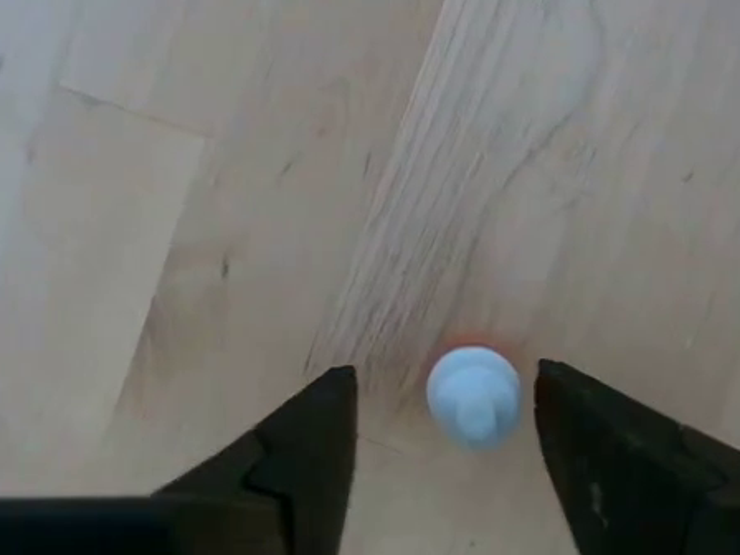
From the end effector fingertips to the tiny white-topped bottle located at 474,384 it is 25 mm.
